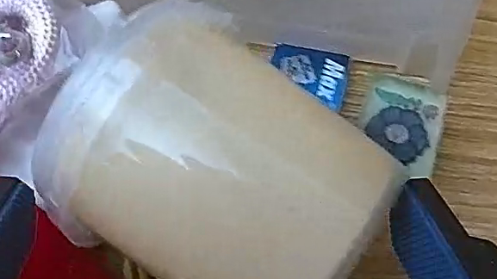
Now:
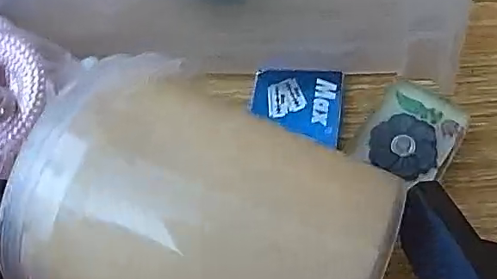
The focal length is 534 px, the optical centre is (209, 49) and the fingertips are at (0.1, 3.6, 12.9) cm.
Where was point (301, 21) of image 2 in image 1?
[317, 4]
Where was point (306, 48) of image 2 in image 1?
[319, 30]
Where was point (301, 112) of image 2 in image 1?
[310, 85]
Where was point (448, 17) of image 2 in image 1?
[452, 25]
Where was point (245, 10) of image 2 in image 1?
out of view
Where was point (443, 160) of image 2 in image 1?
[432, 151]
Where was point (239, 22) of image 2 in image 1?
out of view
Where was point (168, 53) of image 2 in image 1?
[219, 7]
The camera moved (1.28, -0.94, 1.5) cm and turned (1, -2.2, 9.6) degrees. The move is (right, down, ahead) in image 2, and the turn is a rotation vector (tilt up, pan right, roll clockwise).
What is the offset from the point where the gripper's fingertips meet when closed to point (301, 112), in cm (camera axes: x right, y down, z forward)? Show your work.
In image 1: (310, 85)
Lens distortion: small
Corrected for the turn = (310, 85) rotated by (-1, 2.2, -9.6) degrees = (337, 75)
Parallax in y = 75 − 112 = -37 px
Pixels from centre = 75 − 49 = 26 px
Depth = (focal length × move down − pixels from centre × move ahead) ÷ parallax = (534 × (-0.94) − 26 × 1.5) ÷ (-37) = (-501.96 − 39) ÷ (-37) = -540.96 ÷ (-37) = 14.6 cm
Right of the camera = (x − centre x) × depth ÷ focal length = (301 − 209) × 14.6 ÷ 534 = 2.5 cm
Down from the camera = (y − centre y) × depth ÷ focal length = (112 − 49) × 14.6 ÷ 534 = 1.7 cm
Offset = (right, down, depth) − fingertips = (2.5, 1.7, 14.6) − (0.1, 3.6, 12.9) = (2.4, -1.9, 1.7) cm
Between the fingers? no
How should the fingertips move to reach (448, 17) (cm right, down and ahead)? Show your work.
In image 1: (452, 25)
Lens distortion: too large to triangulate
Depth by eye ≈ 12.8 cm
Right of the camera ≈ 6.2 cm
Down from the camera ≈ -0.8 cm
Offset = (right, down, depth) − fingertips = (6.2, -0.8, 12.8) − (0.1, 3.6, 12.9) = (6.1, -4.4, -0.1) cm
Between the fingers? no
